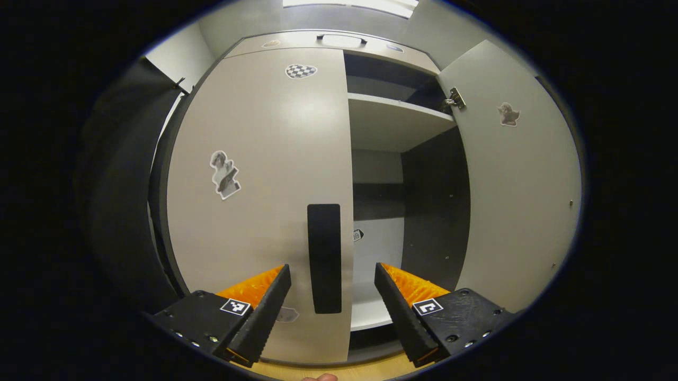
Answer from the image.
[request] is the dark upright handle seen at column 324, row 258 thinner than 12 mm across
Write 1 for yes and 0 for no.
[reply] 0
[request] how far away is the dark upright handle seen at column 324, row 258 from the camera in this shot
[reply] Roughly 14.1 cm
